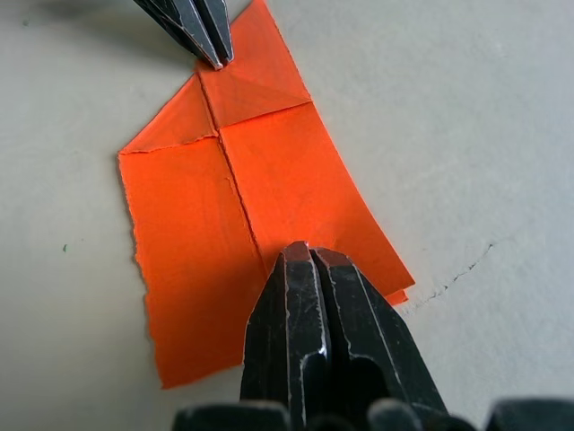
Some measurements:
### Tell me the distance between the surface at 403,105 and the surface at 385,228.
about 5.3 cm

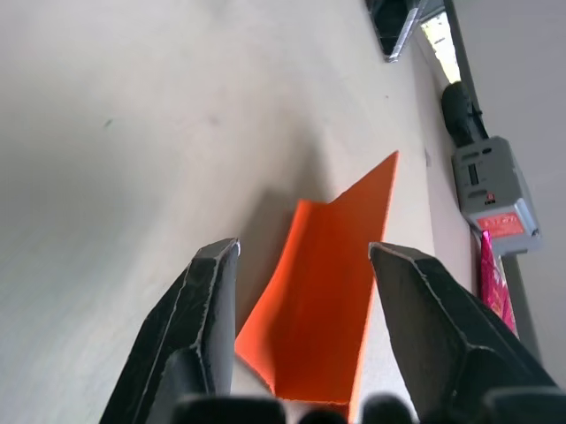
### Tell me the distance between the surface at 87,125 and the surface at 453,291.
about 11.2 cm

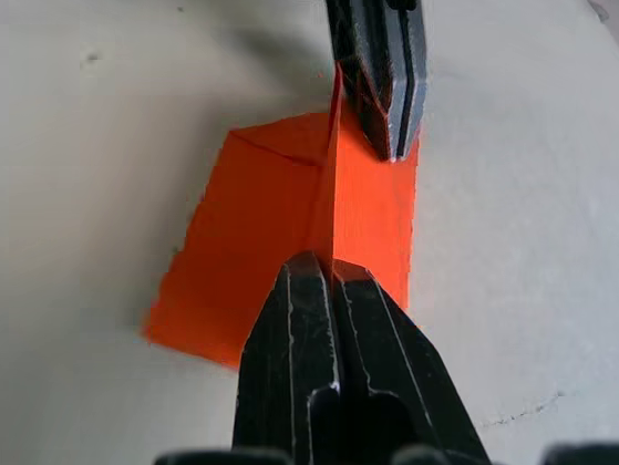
### Tell me the distance between the surface at 492,135 and the surface at 484,106.
about 1.8 cm

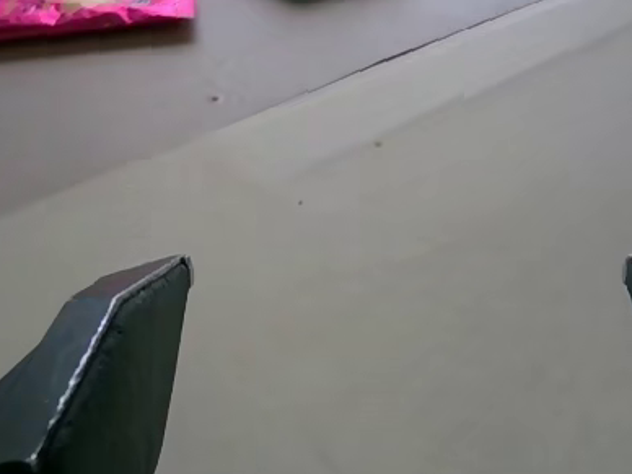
### Tell me the distance between the surface at 458,210 and the surface at 495,209.
about 1.4 cm

